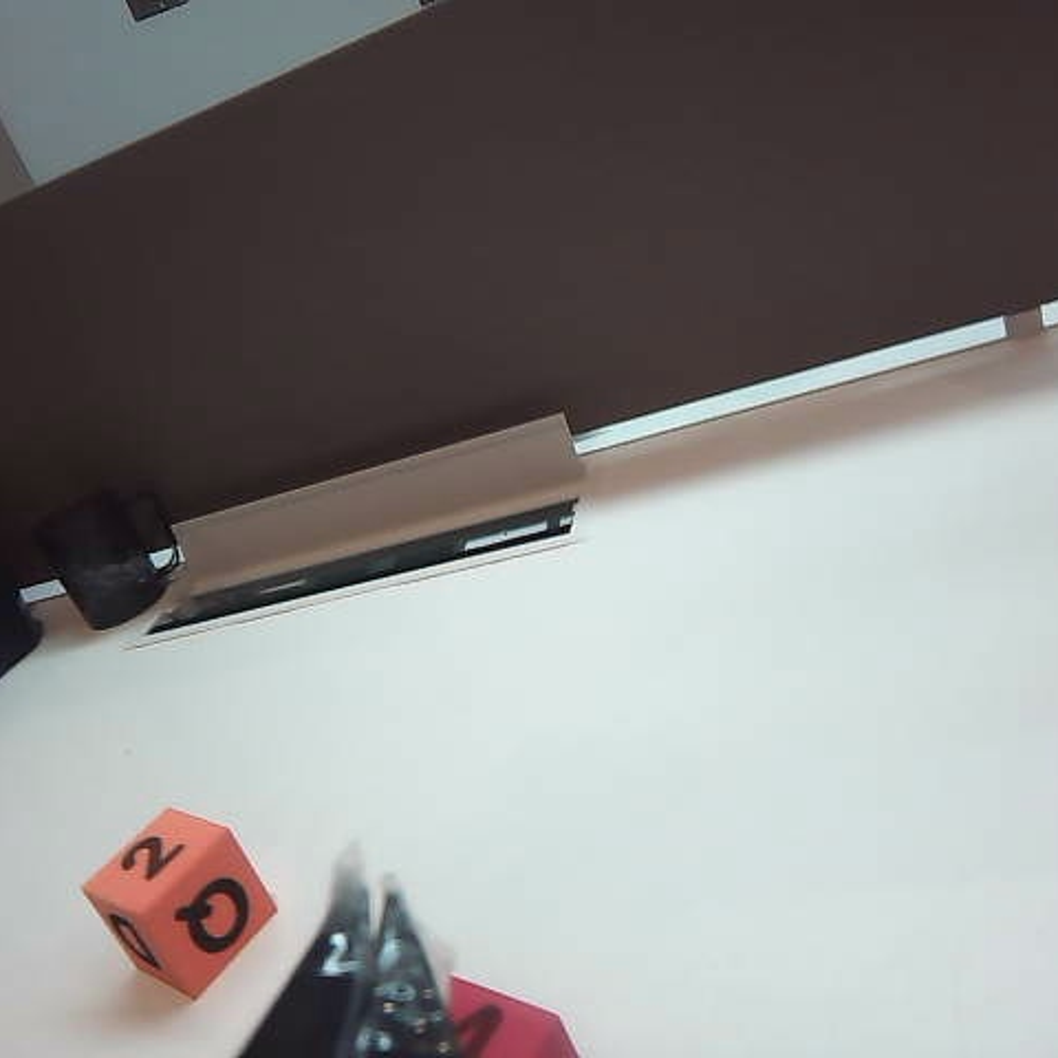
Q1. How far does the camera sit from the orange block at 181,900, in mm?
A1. around 427 mm

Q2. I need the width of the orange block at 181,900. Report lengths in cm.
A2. around 7.0 cm

